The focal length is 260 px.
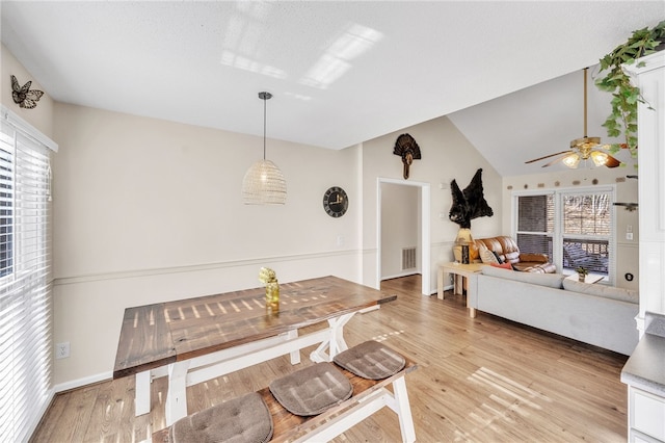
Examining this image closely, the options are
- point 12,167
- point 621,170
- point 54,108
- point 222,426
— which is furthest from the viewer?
point 621,170

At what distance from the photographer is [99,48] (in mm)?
1469

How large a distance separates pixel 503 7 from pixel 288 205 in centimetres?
264

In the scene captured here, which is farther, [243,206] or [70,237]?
[243,206]

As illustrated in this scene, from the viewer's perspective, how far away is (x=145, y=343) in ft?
4.48

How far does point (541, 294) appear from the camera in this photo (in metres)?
2.94

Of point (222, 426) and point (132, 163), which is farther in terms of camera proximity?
point (132, 163)

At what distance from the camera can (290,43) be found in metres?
1.46

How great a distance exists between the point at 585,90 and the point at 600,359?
311cm

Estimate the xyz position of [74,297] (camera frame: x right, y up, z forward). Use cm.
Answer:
(-218, -64, 222)

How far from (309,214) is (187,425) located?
259cm

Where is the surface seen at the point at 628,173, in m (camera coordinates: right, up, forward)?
(4.97, 0.81, 4.43)

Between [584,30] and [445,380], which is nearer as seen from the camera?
[584,30]

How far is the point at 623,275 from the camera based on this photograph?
444cm

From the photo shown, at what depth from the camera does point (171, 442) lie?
3.53 feet

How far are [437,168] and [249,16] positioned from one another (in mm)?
4252

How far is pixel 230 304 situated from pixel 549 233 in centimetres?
636

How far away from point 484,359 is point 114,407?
320 cm

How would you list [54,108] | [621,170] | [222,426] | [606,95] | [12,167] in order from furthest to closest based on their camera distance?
[621,170] → [606,95] → [54,108] → [12,167] → [222,426]

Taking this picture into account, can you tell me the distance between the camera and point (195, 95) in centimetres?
207

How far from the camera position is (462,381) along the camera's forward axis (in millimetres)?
2250

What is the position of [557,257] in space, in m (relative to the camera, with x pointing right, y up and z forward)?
(4.58, -0.73, 5.36)

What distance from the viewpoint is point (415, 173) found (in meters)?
4.50
